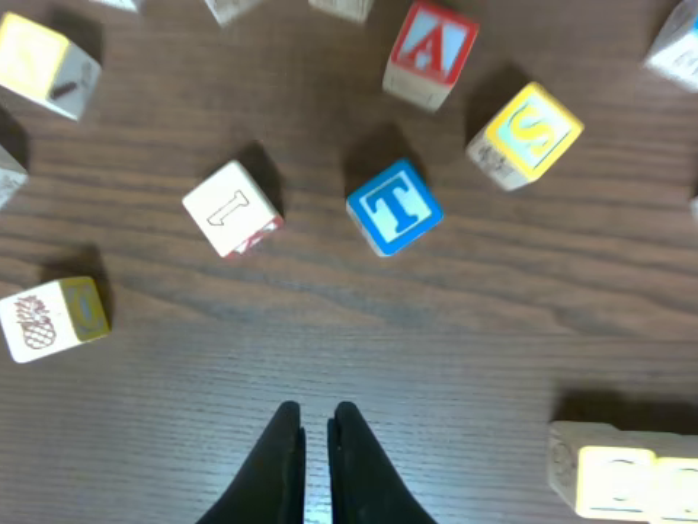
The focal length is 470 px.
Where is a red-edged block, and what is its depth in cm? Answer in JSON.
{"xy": [436, 37], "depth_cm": 19.6}
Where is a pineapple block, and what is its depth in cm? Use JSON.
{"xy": [53, 318], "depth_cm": 20.4}
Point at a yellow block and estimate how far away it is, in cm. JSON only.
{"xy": [23, 60], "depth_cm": 20.4}
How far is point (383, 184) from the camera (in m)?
0.197
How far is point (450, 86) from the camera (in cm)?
19.6
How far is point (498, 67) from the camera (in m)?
0.224
